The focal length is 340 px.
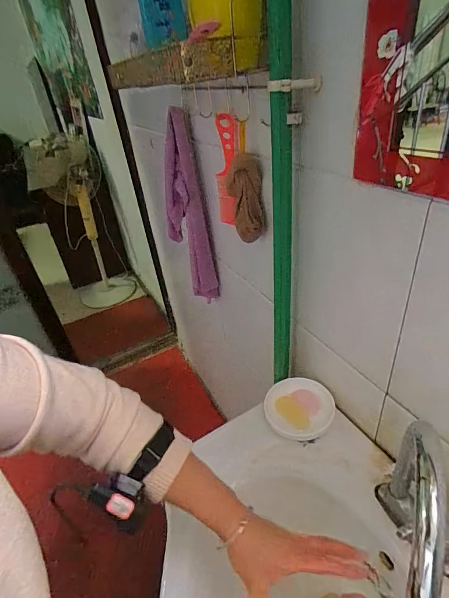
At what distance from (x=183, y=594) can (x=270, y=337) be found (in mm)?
1424

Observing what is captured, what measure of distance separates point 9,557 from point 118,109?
1498mm

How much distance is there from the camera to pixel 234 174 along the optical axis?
0.643m

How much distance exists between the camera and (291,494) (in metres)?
0.552

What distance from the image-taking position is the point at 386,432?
22.28 inches

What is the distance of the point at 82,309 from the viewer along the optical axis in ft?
9.031

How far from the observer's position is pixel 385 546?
480 mm

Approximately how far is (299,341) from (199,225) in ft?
1.338

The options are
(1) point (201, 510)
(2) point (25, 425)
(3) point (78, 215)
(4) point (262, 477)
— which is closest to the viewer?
(2) point (25, 425)

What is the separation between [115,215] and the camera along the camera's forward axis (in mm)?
2484

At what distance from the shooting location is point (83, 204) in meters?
2.398

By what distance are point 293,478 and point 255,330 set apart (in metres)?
1.347

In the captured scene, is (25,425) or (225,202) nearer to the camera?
(25,425)

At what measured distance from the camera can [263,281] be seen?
3.119 ft

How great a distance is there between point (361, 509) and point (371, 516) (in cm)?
1.5

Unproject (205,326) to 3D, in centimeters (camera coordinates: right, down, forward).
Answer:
(-10.8, 15.5, 194.0)

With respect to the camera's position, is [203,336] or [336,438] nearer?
[336,438]

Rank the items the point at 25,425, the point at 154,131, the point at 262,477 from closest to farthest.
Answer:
the point at 25,425
the point at 262,477
the point at 154,131

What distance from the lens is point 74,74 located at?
7.487 feet

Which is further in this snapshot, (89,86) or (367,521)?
(89,86)

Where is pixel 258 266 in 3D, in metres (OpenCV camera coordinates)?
(0.094, -0.089, 0.937)

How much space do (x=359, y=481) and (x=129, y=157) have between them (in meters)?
1.532

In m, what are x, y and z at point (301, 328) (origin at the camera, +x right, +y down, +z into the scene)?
(0.151, 0.058, 0.669)
